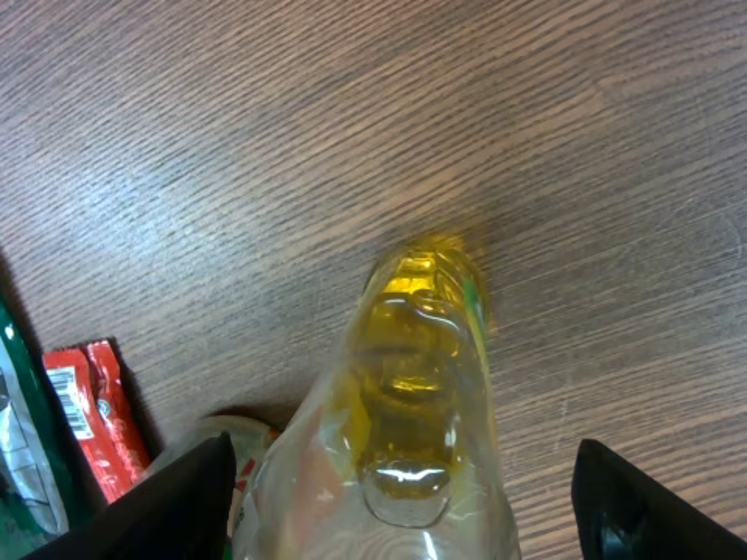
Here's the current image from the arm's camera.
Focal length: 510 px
If this image is rotated 90 degrees clockwise, would the barcode end up below or above the gripper?
Answer: above
To centre the barcode in the photo, should the camera be panned left or right?
Answer: left
